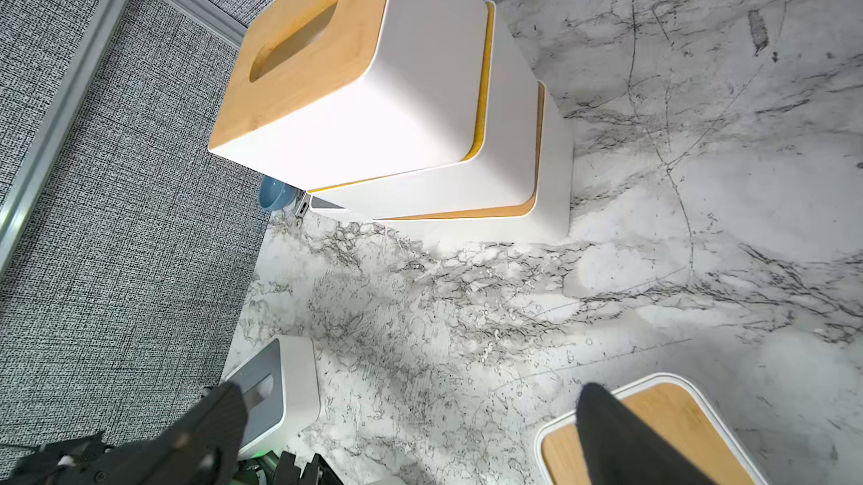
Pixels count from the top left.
Query: tcp to the bamboo-lidded tissue box at (354, 92) along the approach axis, how far
A. 119 mm B. 70 mm C. 203 mm
Result: A. 119 mm
Query: Left of the end effector or right of it, where's the bamboo-lidded tissue box at (354, 92)?
A. left B. right
Result: A. left
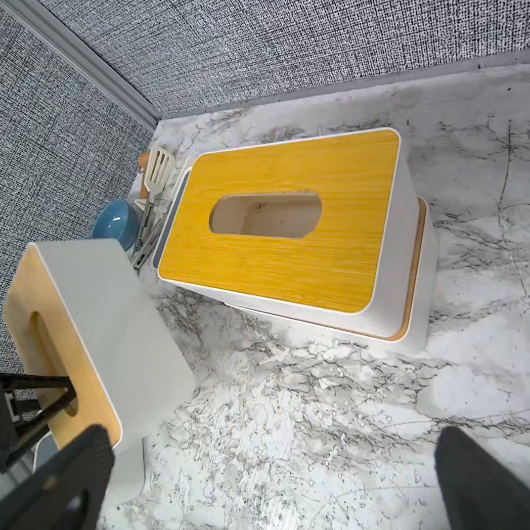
Query: tcp to the bamboo-lidded tissue box at (292, 232) along the approach axis, how far
A. 188 mm B. 89 mm C. 42 mm D. 396 mm
Result: A. 188 mm
Query: Left of the end effector or right of it, where's the bamboo-lidded tissue box at (292, 232)?
A. left B. right
Result: B. right
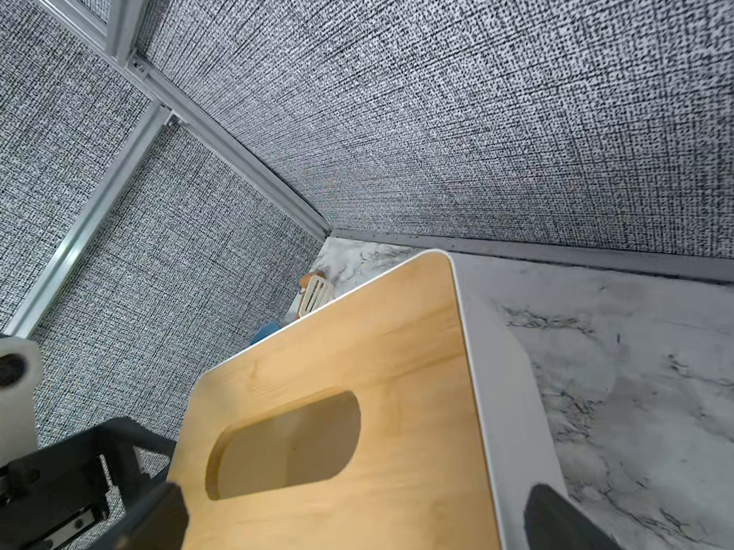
Query: tcp to the bamboo-lidded tissue box at (364, 451) along the approach axis, how far
A. 31 mm B. 19 mm C. 12 mm D. 51 mm
Result: A. 31 mm
